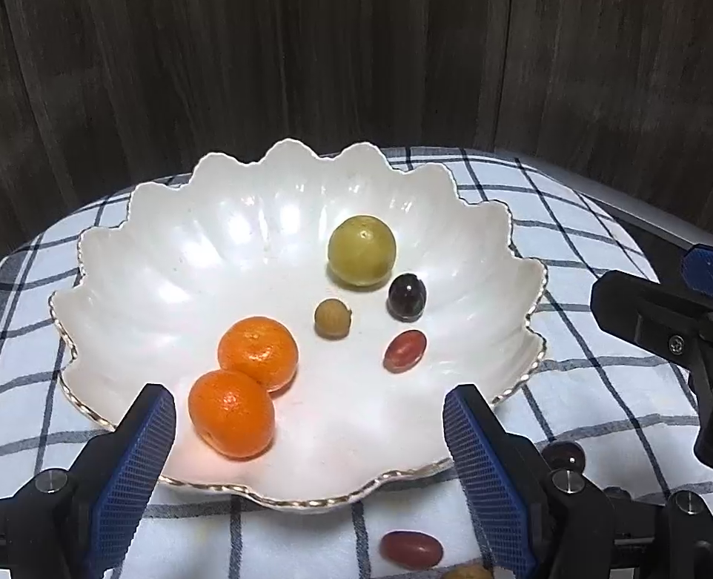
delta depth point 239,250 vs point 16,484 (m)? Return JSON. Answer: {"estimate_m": 0.143}
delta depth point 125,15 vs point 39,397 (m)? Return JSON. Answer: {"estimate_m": 0.194}
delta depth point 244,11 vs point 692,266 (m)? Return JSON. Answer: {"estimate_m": 0.438}
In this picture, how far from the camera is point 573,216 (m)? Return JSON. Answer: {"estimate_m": 0.391}
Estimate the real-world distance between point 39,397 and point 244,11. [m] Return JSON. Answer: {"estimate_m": 0.605}
